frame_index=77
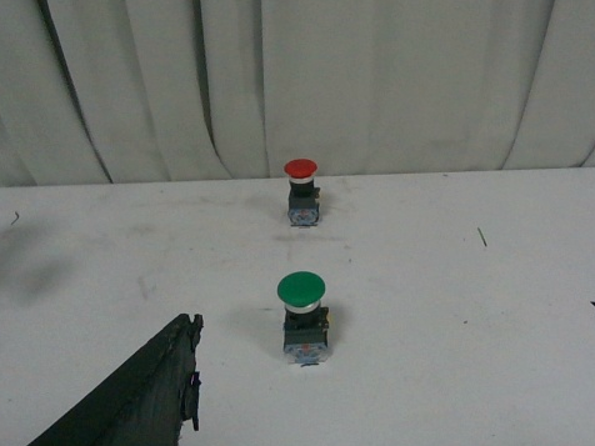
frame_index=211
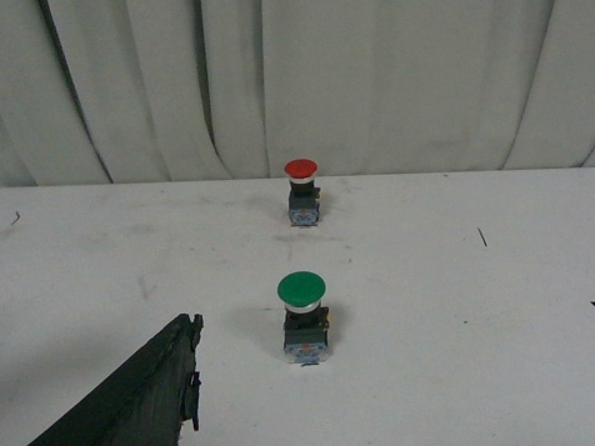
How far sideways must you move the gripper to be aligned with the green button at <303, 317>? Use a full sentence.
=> With respect to the gripper tips, the lateral displacement of the green button at <303, 317> is 38 millimeters to the left.
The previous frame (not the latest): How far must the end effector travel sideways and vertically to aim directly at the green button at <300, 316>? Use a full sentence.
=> To face the green button at <300, 316> head-on, the hand should translate 40 millimeters to the left and 204 millimeters down.
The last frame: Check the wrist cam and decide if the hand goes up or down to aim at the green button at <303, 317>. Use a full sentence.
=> In the camera picture, the jaws need to travel toward the green button at <303, 317> by going down.
